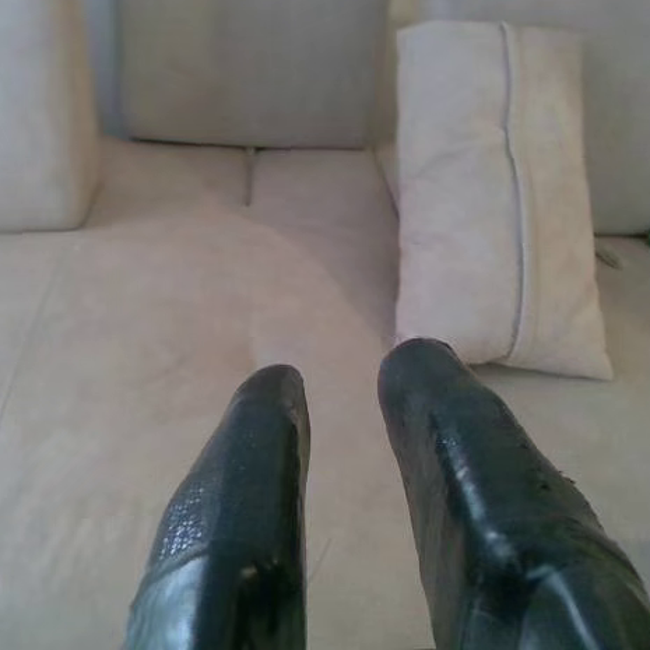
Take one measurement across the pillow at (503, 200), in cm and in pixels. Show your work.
Real span ≈ 24.2 cm
Opposite edges: (400, 200), (587, 200)
Span in pixels = 587 - 400 = 187 px
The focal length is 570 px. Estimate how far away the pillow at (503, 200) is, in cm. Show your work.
Distance = focal length * real span / span in pixels = 570 * 24.2 / 187 = 73.8 cm
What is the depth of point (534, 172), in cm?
71.3
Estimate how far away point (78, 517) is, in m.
0.52
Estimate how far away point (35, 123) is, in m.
0.83
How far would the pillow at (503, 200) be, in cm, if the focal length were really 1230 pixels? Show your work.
Distance = focal length * real span / span in pixels = 1230 * 24.2 / 187 = 159.2 cm
